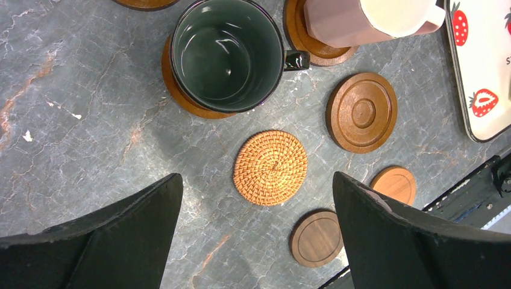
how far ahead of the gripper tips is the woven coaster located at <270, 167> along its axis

10.7 cm.

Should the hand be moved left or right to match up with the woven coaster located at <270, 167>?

My answer: right.

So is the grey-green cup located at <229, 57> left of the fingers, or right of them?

Left, as far as I can tell.

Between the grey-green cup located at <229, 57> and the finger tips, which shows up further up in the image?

In the image, the grey-green cup located at <229, 57> appears further up.

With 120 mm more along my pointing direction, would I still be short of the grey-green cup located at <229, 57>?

Yes

